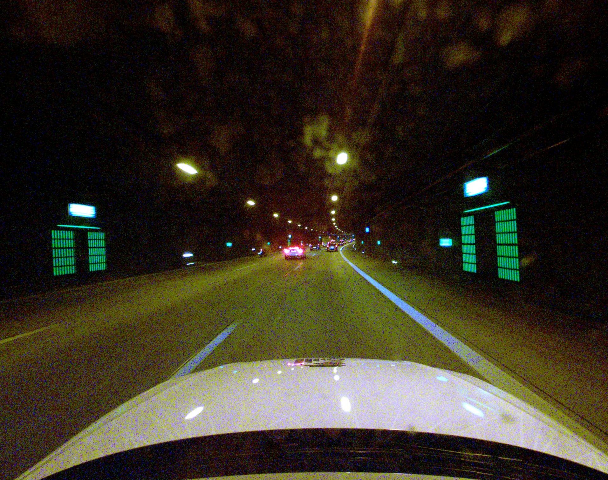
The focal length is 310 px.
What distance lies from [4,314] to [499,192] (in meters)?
13.3

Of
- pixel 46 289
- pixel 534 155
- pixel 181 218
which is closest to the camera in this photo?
pixel 534 155

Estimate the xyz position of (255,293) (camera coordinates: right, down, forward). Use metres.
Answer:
(-1.46, 1.61, 9.52)

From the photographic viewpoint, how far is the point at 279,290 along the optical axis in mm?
9952

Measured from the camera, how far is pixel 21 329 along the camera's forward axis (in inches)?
229

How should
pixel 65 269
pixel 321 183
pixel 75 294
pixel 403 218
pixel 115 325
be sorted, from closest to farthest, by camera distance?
pixel 115 325
pixel 75 294
pixel 65 269
pixel 321 183
pixel 403 218

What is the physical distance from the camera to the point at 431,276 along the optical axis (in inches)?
514

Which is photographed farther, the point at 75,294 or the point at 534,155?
the point at 75,294

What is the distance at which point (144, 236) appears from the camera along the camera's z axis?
18402mm

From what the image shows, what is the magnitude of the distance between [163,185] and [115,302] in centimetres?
1043

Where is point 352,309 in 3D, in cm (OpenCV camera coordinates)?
(110, 154, 686)

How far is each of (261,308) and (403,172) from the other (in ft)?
41.8

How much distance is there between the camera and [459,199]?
12.3 m

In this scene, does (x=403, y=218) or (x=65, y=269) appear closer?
(x=65, y=269)

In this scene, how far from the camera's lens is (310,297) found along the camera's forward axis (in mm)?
8561

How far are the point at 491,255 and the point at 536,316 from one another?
597 centimetres

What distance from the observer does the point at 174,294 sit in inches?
379

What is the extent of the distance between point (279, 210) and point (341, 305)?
25.3m

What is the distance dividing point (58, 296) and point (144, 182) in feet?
28.4

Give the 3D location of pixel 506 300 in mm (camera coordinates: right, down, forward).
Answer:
(5078, 1507, 7529)

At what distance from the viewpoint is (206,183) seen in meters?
17.3

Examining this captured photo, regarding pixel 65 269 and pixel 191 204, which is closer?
pixel 65 269

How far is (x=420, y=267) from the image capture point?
15.9 m
